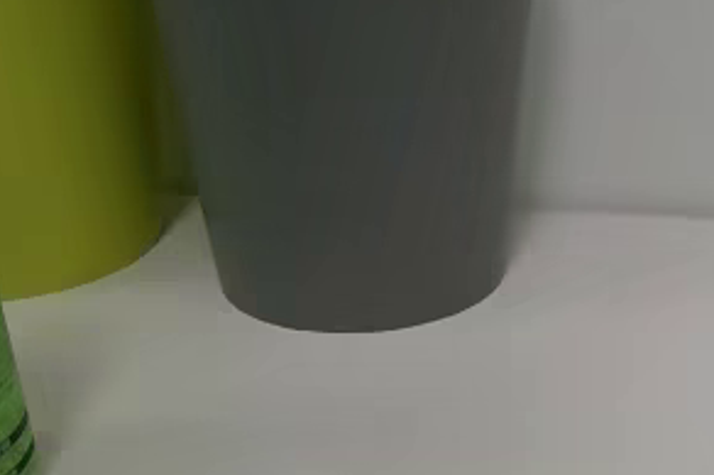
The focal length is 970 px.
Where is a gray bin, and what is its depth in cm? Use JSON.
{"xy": [345, 55], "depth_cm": 39.8}
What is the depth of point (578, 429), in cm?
38.6
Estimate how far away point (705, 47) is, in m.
0.543
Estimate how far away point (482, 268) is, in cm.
48.5
